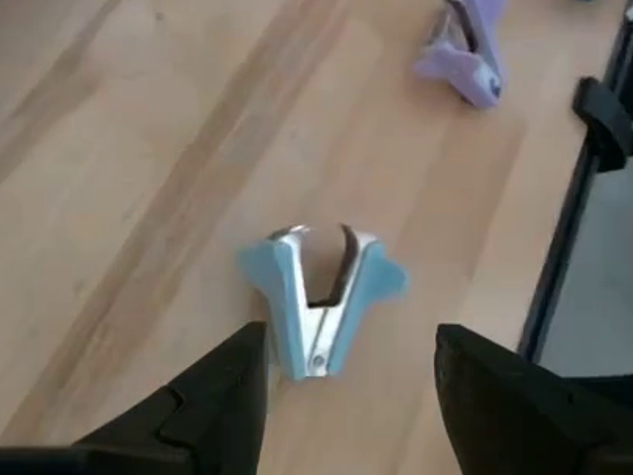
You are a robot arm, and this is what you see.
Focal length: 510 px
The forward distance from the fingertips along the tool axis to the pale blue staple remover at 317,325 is 5.8 centimetres.
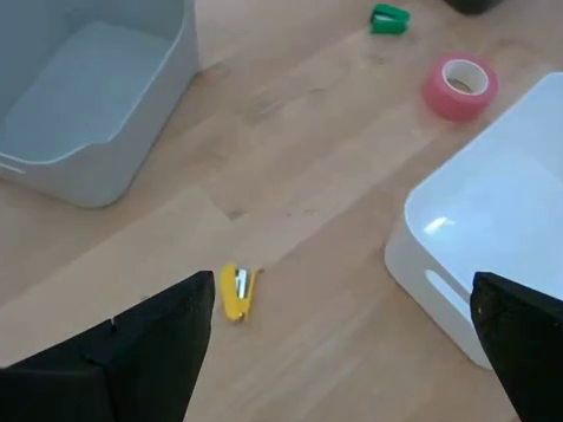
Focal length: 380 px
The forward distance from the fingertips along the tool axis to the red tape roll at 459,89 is 28.1 centimetres.
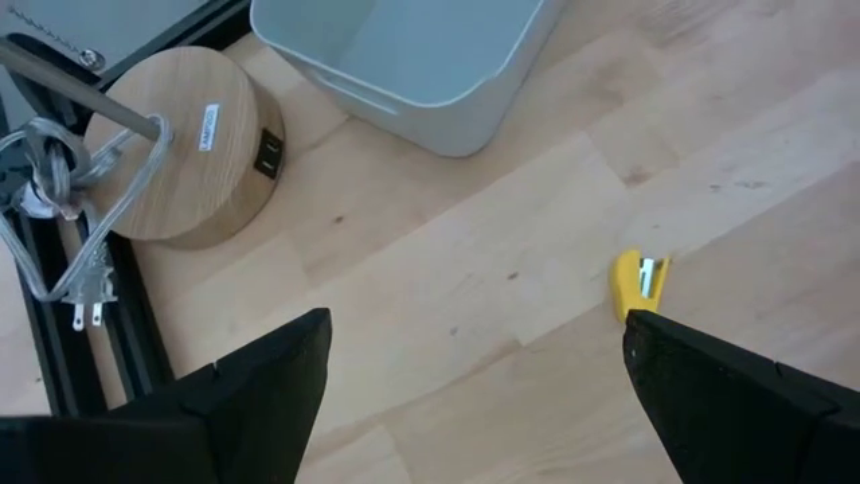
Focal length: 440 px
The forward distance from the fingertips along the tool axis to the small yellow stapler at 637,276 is 11.0 centimetres.
